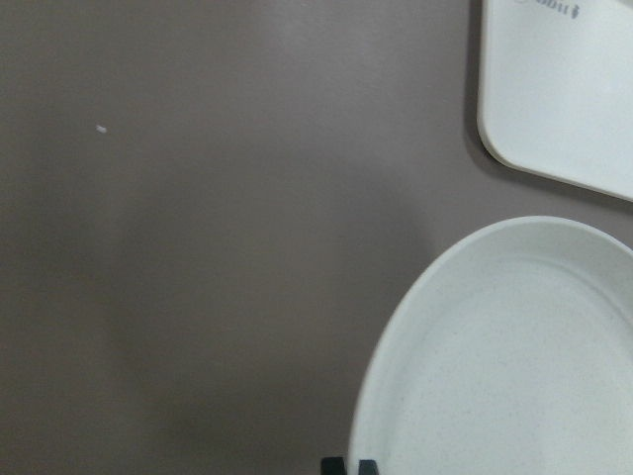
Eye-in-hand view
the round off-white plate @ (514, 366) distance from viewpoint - 7.9 inches
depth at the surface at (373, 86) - 9.5 inches
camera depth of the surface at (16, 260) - 6.8 inches
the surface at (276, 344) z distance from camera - 7.9 inches
